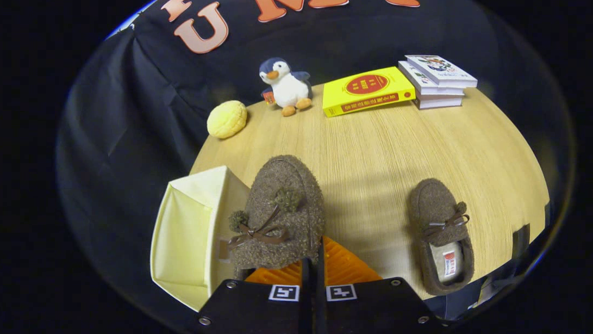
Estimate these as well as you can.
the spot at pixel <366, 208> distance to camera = 0.298 m
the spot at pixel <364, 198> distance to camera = 0.310 m
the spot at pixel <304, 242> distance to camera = 0.111 m
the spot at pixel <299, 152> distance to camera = 0.455 m
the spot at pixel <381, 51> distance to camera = 0.500 m
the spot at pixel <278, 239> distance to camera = 0.110 m
